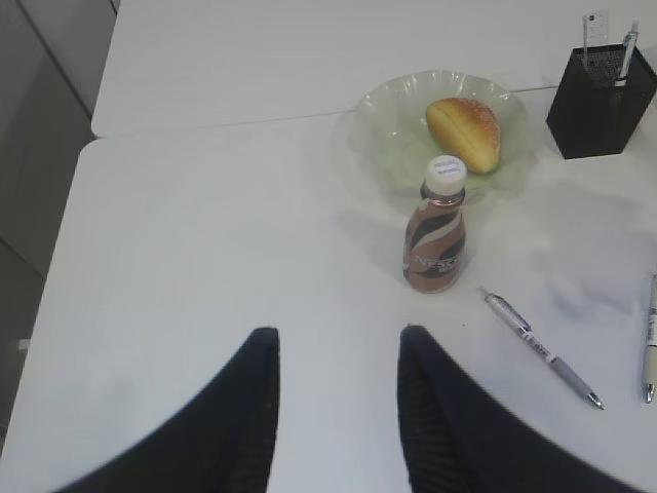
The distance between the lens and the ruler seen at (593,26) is 569 millimetres.
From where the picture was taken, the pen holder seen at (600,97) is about 543 millimetres away.
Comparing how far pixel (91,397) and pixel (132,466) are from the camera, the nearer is pixel (132,466).
